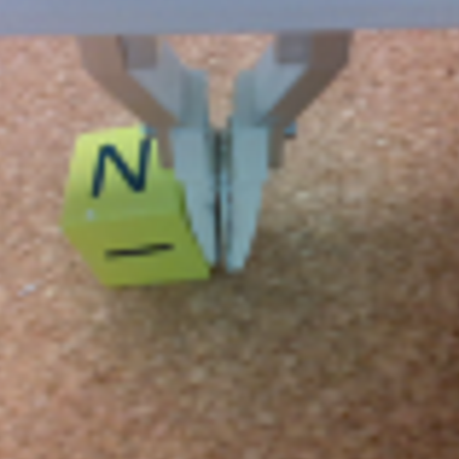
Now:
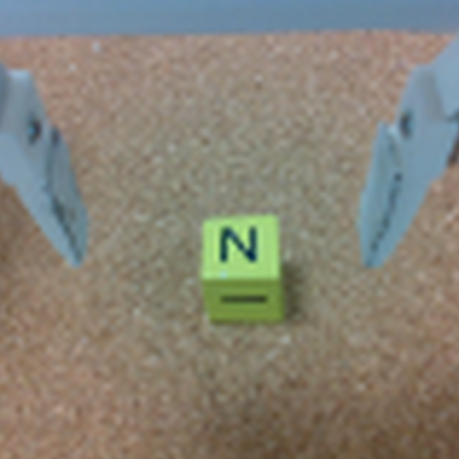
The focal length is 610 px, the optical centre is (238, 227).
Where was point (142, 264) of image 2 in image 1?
out of view
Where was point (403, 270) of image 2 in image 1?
[278, 194]
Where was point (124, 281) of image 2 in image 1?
out of view
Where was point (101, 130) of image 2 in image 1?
out of view
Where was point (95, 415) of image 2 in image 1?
out of view
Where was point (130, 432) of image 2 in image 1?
out of view
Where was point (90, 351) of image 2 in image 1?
out of view
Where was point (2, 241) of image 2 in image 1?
out of view
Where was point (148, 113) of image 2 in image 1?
out of view
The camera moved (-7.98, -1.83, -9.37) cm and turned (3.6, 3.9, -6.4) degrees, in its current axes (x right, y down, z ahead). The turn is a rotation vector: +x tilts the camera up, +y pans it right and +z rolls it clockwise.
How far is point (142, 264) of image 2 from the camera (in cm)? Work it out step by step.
Match in image 1: out of view, so can't triangulate
Depth ≈ 30.9 cm
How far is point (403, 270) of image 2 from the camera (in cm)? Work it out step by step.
Match in image 1: (278, 194)
Lens distortion: small
With the camera's turn undone = (278, 194) rotated by (-3.6, -3.9, 6.4) degrees = (238, 235)
Disparity in x = 238 − 403 = -165 px
Pixels from centre = 238 − 238 = 0 px
Depth = (focal length × move right − pixels from centre × move ahead) ÷ disparity = (610 × (-7.98) − 0 × (-9.37)) ÷ (-165) = (-4867.8 − 0) ÷ (-165) = -4867.8 ÷ (-165) = 29.5 cm
